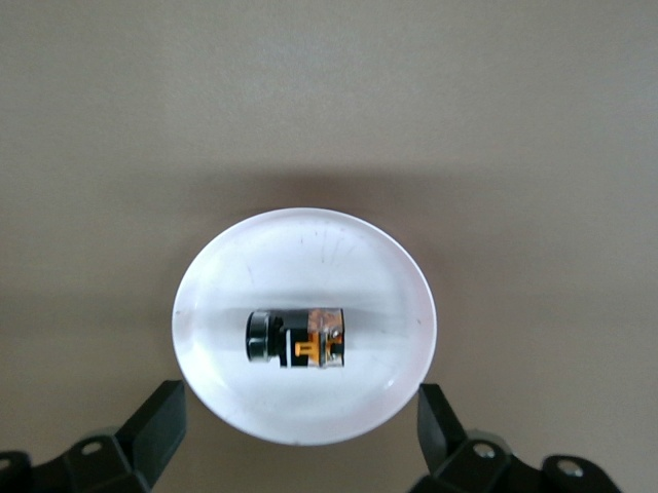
<question>Less than 20 cm from the camera: is that where pixel column 341, row 422 is? Write 1 for yes and 0 for no.</question>
<answer>0</answer>
<question>Camera distance of pixel column 567, row 142?</question>
<answer>about 26.3 cm</answer>
<question>How far away does pixel column 181, row 222 sit from the point where this was shot?</question>
<answer>about 27.3 cm</answer>
